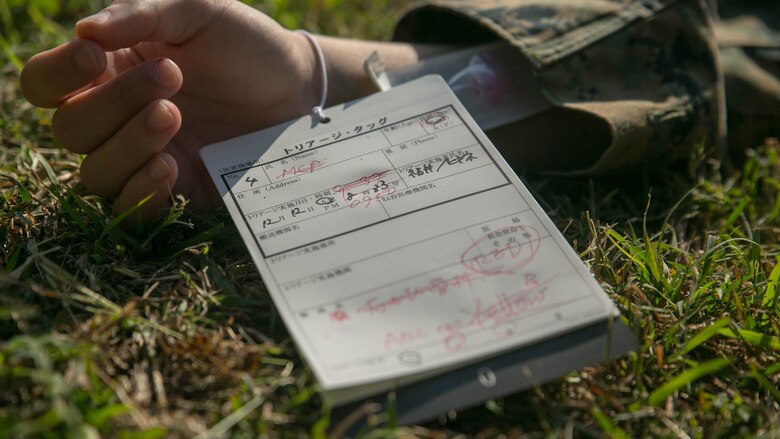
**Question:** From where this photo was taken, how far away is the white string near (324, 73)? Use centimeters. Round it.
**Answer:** 53 centimeters

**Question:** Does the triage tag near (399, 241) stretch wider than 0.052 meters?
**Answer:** yep

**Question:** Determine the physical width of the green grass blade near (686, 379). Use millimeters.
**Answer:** 5 millimeters

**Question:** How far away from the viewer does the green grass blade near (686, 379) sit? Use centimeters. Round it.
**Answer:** 40 centimeters

